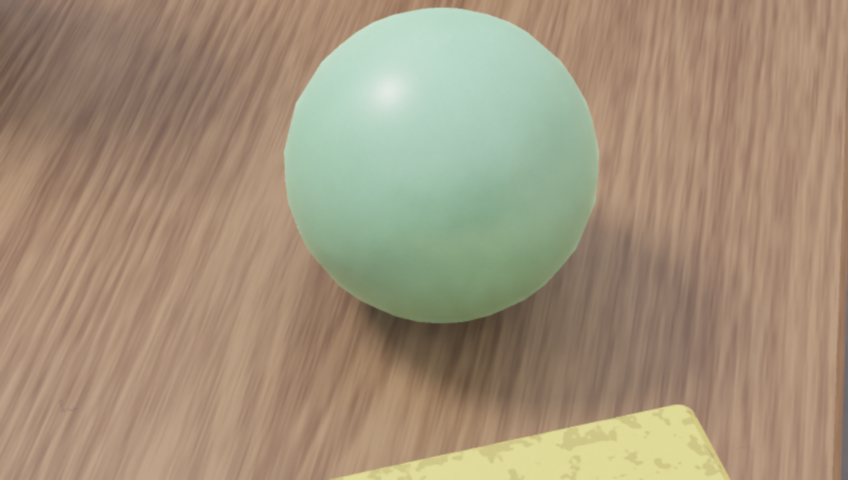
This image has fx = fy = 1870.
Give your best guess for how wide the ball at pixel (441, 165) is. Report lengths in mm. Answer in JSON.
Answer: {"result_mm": 65}
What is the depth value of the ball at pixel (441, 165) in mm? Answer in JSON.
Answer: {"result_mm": 365}
